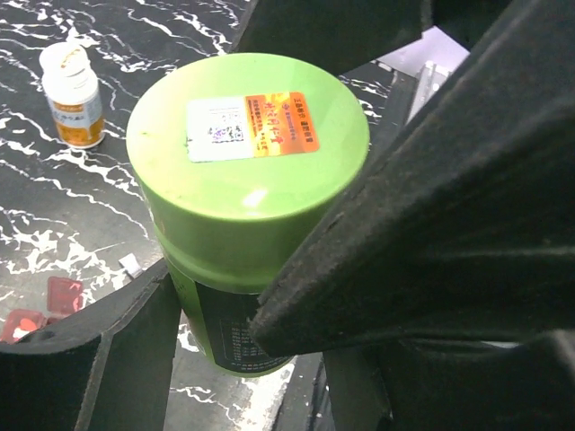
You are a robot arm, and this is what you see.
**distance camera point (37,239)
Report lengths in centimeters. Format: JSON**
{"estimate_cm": 35.8}

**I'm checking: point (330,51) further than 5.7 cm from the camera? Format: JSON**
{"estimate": true}

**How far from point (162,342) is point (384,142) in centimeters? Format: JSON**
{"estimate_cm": 51.2}

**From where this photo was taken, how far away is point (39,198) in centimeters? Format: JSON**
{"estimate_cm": 37.6}

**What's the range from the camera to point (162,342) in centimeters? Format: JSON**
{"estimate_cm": 11.2}

